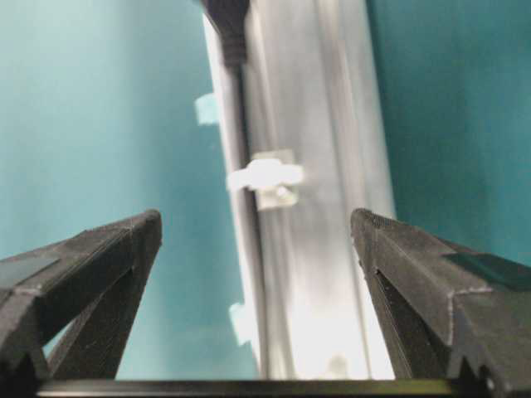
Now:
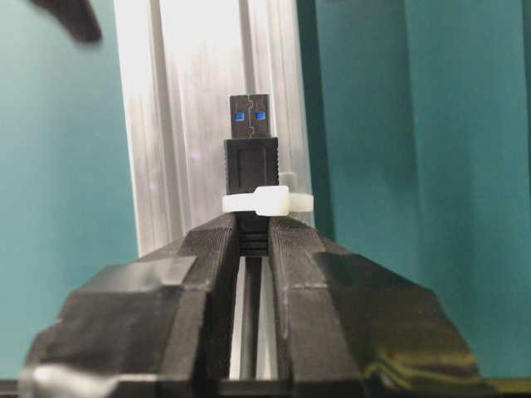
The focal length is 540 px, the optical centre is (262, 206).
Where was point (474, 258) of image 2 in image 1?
out of view
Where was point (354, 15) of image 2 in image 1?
out of view
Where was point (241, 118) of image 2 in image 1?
out of view
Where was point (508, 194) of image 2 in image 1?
out of view
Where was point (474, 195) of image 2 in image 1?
out of view
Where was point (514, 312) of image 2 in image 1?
out of view
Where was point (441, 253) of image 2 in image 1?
out of view
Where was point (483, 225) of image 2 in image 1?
out of view
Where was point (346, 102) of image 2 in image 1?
out of view
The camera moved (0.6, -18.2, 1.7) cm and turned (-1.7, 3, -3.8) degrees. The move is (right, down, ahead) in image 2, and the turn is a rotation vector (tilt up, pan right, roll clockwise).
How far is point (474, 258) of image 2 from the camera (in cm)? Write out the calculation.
In image 1: out of view, so can't triangulate
Depth ≈ 20.5 cm
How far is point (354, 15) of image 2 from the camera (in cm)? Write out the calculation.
In image 1: out of view, so can't triangulate
Depth ≈ 19.9 cm
